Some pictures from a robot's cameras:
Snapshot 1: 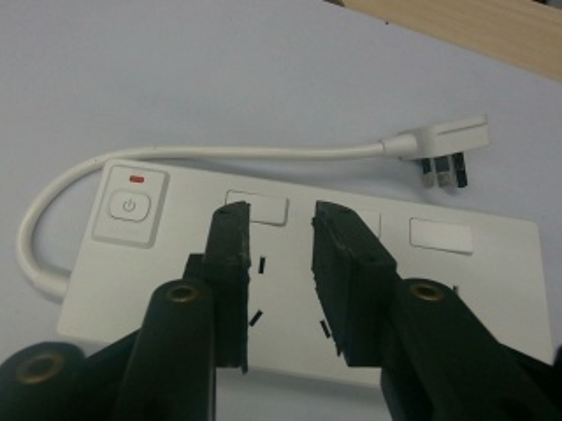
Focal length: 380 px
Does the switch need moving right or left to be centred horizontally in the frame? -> Left
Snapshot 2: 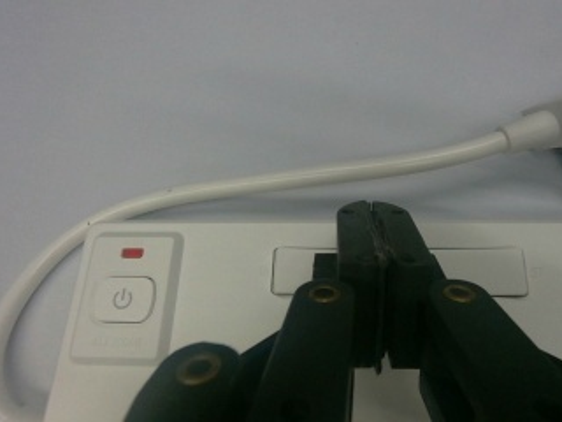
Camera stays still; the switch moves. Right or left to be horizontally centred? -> Right
